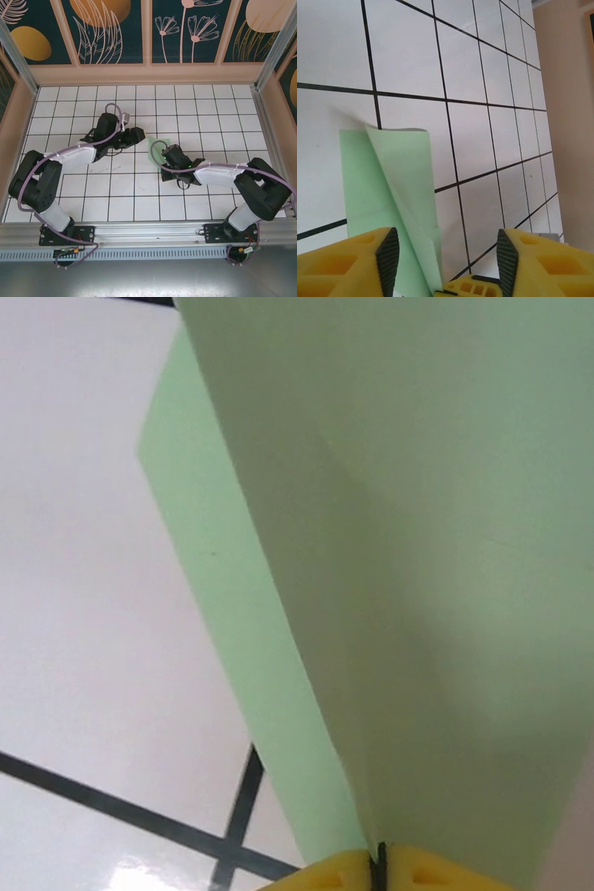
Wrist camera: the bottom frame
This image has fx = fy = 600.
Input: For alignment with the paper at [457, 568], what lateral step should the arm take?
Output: Best guess: 1.4 cm to the right.
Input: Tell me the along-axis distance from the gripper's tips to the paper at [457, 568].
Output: 3.2 cm.
